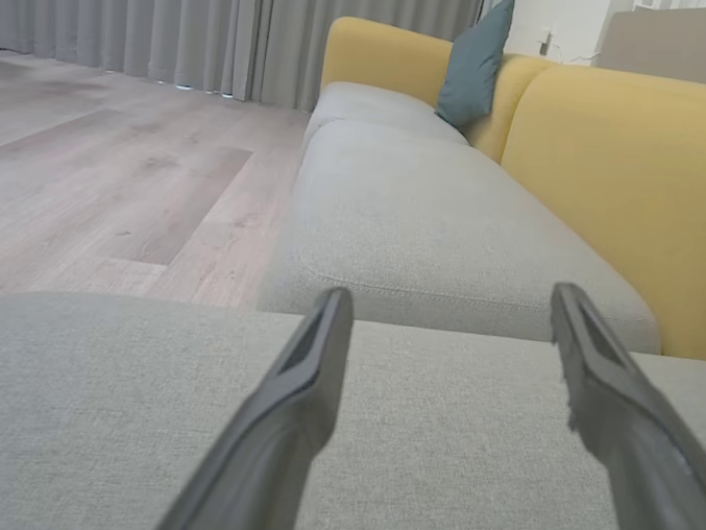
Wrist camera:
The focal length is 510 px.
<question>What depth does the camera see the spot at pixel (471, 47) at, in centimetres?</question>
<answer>~189.7 cm</answer>
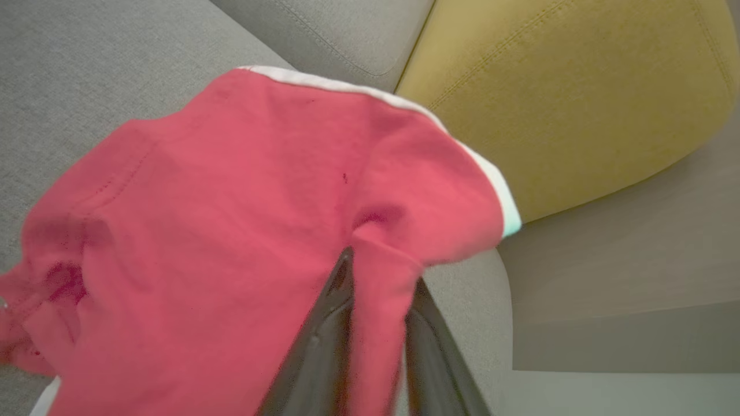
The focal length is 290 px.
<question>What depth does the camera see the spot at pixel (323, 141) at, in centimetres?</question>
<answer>~11.5 cm</answer>
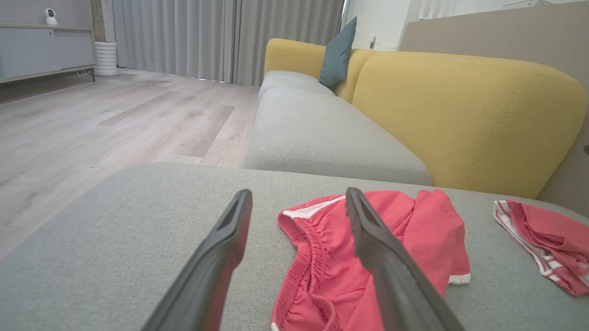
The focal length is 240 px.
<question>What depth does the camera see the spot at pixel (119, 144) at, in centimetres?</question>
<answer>~127.9 cm</answer>
